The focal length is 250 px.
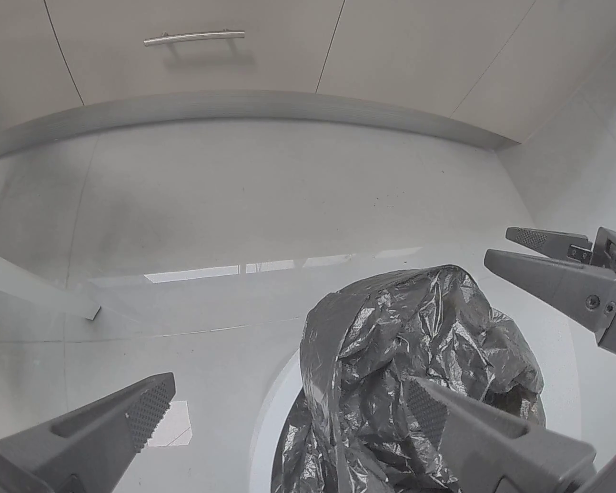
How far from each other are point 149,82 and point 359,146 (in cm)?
47.7

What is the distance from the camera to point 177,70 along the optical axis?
0.340 metres

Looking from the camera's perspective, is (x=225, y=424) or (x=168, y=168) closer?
(x=225, y=424)

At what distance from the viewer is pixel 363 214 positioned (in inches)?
19.55

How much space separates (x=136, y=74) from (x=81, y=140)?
0.820 feet

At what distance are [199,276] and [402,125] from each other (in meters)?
0.663

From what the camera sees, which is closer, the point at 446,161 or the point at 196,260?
the point at 196,260

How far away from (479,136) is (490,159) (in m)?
0.115

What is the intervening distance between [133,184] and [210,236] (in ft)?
0.640

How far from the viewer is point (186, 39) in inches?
11.16

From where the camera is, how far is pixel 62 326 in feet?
0.870

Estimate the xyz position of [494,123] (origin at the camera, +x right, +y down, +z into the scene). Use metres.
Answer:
(0.563, -0.368, 0.602)

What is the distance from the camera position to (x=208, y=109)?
483mm

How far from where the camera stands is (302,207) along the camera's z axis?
46.5 centimetres

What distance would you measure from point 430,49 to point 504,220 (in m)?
0.532

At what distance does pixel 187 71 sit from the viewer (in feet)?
1.144

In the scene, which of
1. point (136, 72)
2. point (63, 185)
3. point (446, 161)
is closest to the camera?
point (136, 72)

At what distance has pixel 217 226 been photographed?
1.330 ft

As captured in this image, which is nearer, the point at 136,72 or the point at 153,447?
the point at 153,447

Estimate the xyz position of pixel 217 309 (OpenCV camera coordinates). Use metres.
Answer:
(-0.136, 0.095, 0.349)

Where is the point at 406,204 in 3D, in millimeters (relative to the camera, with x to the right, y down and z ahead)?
(224, -96, 543)

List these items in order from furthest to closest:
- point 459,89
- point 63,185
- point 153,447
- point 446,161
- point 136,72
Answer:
1. point 446,161
2. point 459,89
3. point 63,185
4. point 136,72
5. point 153,447

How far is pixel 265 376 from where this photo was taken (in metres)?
0.328
